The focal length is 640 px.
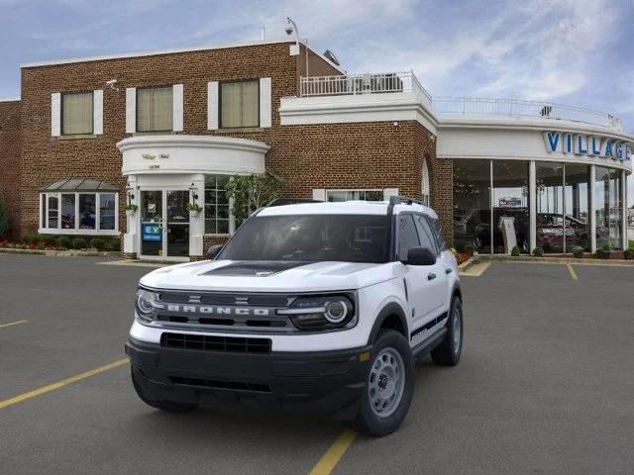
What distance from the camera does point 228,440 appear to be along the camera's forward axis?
462cm

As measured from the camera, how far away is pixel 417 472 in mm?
4051

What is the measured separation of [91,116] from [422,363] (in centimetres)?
2156

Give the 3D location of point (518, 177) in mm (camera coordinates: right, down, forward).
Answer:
(7715, -2294, 24578)

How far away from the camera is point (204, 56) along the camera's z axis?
76.7ft

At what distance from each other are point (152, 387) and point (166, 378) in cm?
20

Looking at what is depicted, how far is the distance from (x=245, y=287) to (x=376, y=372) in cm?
116

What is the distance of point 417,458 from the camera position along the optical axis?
4.29 meters

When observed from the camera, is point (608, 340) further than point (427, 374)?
Yes

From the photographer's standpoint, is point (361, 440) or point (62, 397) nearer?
point (361, 440)

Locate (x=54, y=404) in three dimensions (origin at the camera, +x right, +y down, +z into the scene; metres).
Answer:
(-2.27, 1.45, 5.57)

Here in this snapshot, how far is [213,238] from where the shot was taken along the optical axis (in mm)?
20609

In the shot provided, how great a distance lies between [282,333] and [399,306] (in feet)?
3.74

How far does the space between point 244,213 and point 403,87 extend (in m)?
6.52

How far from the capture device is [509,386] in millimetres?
6145

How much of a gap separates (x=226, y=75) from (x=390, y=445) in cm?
2026

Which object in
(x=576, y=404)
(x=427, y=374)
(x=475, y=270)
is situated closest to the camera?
(x=576, y=404)

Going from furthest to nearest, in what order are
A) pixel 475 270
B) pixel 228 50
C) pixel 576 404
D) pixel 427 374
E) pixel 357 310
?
pixel 228 50 → pixel 475 270 → pixel 427 374 → pixel 576 404 → pixel 357 310

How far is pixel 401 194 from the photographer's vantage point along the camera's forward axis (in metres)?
20.0

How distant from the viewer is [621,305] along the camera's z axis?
1182 cm

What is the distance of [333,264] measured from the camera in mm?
5027

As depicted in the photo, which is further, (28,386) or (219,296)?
(28,386)

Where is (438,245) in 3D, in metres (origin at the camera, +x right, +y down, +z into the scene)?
(1.32, 0.09, 7.01)
